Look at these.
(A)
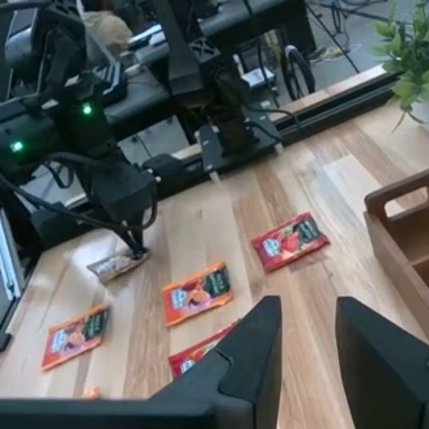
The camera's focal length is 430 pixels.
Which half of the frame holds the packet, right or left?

right

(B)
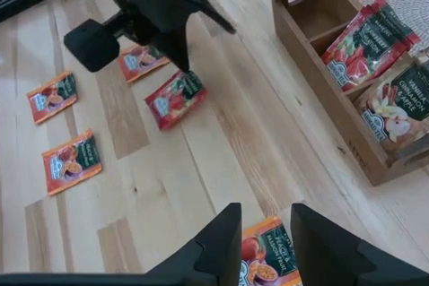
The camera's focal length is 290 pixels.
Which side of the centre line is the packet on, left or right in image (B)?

left

